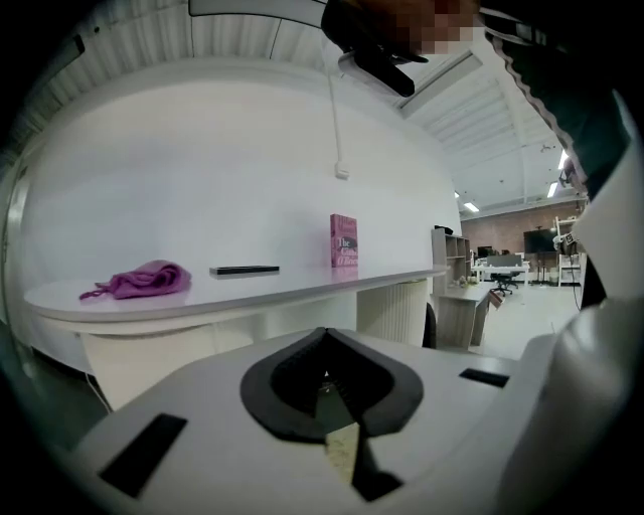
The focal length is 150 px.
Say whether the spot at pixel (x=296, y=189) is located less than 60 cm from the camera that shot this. no
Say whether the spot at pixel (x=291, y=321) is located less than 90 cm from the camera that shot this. yes
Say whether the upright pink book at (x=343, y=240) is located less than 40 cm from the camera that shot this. no
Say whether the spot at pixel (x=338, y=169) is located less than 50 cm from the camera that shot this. no
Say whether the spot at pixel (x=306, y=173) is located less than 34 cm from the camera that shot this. no
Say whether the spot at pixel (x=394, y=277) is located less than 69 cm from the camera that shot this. yes
